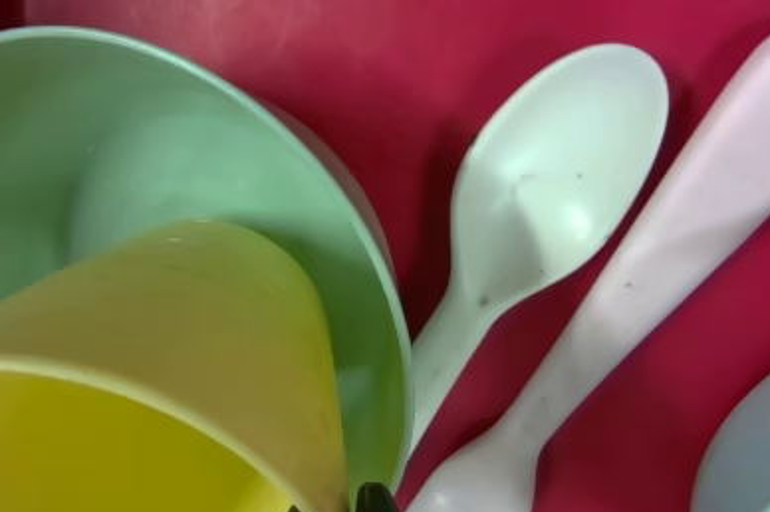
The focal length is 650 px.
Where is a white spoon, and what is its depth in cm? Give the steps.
Location: (558, 159)
Edges: (457, 183), (560, 279)
Apparent span = √((560 − 457)² + (279 − 183)²) = 141 px
Real span ≈ 3.0 cm
Distance = focal length × real span / apparent span = 650 × 3.0 / 141 = 13.8 cm
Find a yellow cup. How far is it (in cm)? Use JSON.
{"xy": [42, 483], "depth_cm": 12.1}
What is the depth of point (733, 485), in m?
0.118
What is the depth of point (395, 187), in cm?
14.5
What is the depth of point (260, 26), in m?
0.140
